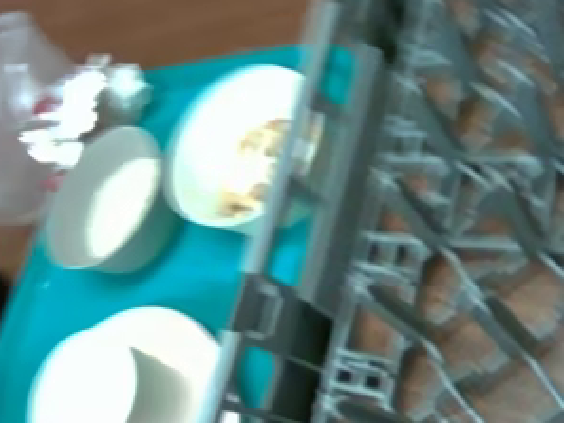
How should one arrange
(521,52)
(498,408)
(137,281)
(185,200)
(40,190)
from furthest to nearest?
1. (40,190)
2. (137,281)
3. (185,200)
4. (521,52)
5. (498,408)

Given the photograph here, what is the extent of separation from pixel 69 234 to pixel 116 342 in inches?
7.38

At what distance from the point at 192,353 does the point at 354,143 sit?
17.1 centimetres

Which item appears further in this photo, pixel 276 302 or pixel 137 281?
pixel 137 281

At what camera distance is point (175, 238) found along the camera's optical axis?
48.1 centimetres

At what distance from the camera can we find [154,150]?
0.47 m

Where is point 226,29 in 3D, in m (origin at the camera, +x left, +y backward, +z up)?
(0.048, -0.568, 0.162)

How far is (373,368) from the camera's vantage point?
330 mm

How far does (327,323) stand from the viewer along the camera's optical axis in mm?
339

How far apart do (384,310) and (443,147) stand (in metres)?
0.12

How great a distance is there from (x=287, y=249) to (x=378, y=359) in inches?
4.35

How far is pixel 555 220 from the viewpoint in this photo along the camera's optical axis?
1.042ft

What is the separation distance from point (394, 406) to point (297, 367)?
5.6cm

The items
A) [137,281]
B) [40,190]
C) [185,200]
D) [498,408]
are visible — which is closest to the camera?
[498,408]

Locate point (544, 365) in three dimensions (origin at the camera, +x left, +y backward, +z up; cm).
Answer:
(-12.8, -29.2, -7.5)

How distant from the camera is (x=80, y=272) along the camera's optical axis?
0.53 metres

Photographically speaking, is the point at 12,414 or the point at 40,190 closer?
the point at 12,414

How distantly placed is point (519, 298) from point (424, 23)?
0.20 metres

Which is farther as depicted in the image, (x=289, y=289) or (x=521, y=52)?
(x=521, y=52)

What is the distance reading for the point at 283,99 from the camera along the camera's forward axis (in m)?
0.45

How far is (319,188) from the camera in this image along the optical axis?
1.090ft

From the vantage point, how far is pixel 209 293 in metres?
0.44

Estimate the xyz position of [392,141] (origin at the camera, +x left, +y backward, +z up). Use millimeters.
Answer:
(-69, -386, 43)
